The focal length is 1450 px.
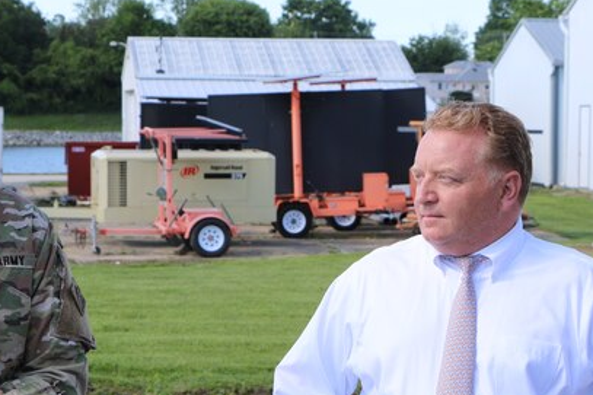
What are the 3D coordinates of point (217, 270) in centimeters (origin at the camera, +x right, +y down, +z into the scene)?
(-104, 96, 1912)

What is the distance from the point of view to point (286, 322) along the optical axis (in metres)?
13.7

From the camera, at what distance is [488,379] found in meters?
3.01

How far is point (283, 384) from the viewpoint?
319cm

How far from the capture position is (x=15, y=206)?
3.08 meters

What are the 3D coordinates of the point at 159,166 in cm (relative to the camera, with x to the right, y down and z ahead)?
(-212, -47, 2244)

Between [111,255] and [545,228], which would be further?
[545,228]

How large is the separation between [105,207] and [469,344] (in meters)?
19.6

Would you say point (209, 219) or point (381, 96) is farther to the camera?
point (381, 96)

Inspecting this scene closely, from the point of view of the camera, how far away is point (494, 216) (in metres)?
3.12

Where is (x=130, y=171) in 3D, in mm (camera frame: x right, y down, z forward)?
(-2564, -405, 22381)

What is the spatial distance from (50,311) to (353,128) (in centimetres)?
2297

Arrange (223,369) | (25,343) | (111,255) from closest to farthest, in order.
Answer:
(25,343) → (223,369) → (111,255)

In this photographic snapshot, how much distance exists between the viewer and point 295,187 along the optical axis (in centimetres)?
2544

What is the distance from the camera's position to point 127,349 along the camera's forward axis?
39.9 feet

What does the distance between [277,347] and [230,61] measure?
1295 inches

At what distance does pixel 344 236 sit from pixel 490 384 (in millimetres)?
22411

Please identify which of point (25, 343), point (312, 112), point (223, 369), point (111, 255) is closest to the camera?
point (25, 343)

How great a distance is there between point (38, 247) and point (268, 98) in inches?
905

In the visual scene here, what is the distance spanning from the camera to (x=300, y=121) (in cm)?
2576

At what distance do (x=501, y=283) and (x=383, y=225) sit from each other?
2449 centimetres

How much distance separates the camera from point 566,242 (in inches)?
927

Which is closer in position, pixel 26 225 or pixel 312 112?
pixel 26 225
